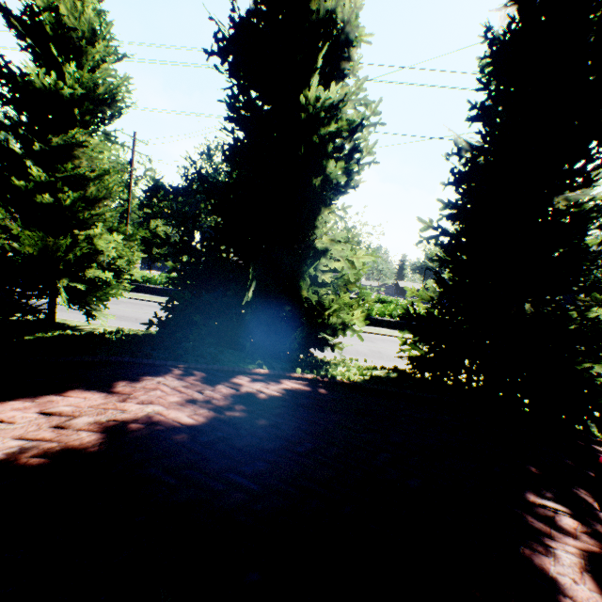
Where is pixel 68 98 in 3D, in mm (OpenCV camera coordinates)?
(-5311, -4625, 6867)

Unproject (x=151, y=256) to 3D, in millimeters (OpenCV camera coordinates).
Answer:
(-23496, -7042, 47438)

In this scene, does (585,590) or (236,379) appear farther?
(236,379)

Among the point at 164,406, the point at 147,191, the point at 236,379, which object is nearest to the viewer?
the point at 164,406

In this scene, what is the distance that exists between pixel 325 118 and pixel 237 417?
570 centimetres

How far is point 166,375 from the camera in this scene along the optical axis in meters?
4.12

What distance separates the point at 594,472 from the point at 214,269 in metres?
6.42

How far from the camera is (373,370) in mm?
6664

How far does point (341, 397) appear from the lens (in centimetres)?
481

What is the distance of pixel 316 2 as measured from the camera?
5527mm

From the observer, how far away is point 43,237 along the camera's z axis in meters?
6.69

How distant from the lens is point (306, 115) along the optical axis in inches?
216

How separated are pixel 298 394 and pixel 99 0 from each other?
10956 mm

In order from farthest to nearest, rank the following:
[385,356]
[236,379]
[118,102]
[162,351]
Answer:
[385,356] > [118,102] > [162,351] > [236,379]

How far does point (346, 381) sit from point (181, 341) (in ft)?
10.6

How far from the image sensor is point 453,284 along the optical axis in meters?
6.86

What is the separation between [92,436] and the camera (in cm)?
255

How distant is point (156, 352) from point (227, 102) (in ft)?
20.5

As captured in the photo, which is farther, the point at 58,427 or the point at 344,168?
the point at 344,168

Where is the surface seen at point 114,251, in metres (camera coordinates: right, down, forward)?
(-4.74, -1.25, 7.64)

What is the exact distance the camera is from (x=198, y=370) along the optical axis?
15.1ft

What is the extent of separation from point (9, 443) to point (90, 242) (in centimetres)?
659

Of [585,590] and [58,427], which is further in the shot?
[58,427]
